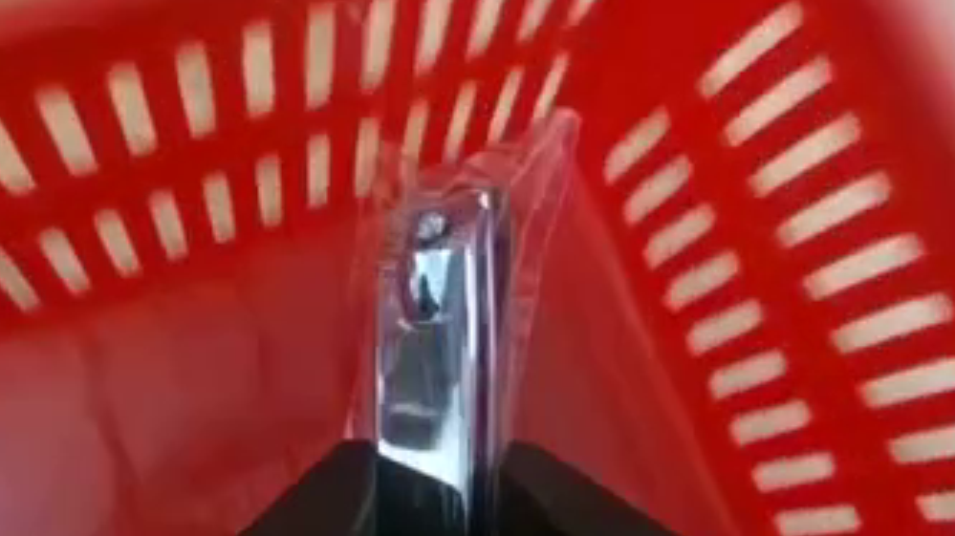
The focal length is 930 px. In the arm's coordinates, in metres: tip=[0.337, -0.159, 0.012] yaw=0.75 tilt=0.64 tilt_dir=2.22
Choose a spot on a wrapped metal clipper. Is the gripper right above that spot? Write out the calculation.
Wrapped metal clipper: at (431, 382)
Going straight down, the gripper lands at: (455, 476)
Gap right in the image ≈ -0.004 m
Gap up in the image ≈ 0.009 m
Image right, in the arm's axes = (cos(yaw), sin(yaw)) = (cos(0.75), sin(0.75)) = (0.732, 0.682)
Image up, in the arm's axes = (-sin(yaw), cos(yaw)) = (-0.682, 0.732)
Move = gap right · image right + gap up · image up = -0.004 · (0.732, 0.682) + 0.009 · (-0.682, 0.732) = (-0.009, 0.004) m
Goal = tip + move = (0.337, -0.159) + (-0.009, 0.004) = (0.328, -0.155) m
Distance to move = √((-0.009)² + 0.004²) = 0.010 m
Lined up (within 0.02 m)? 0.010 < 0.02, so yes
